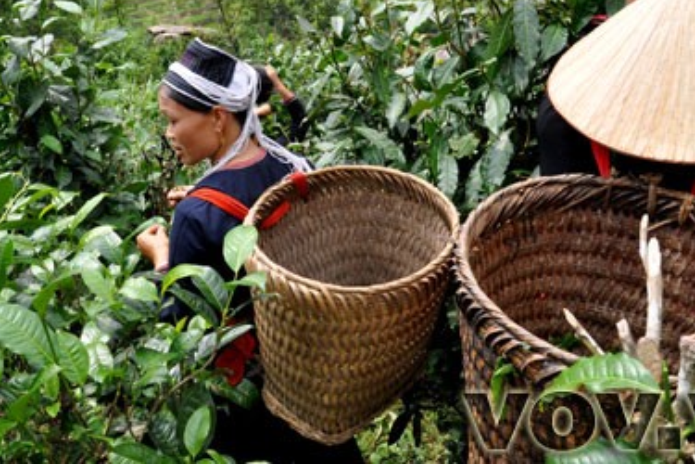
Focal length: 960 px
**Do you think the wooden stick near (653, 290) or the spot at (618, 266) is closer to the camera?**
The wooden stick near (653, 290)

**Distance from camera: which is greater, the spot at (582, 192) or the basket rim near (538, 344)?**
The spot at (582, 192)

**depth of the spot at (655, 26) relative to the spot at (623, 377), how much more**
0.5m

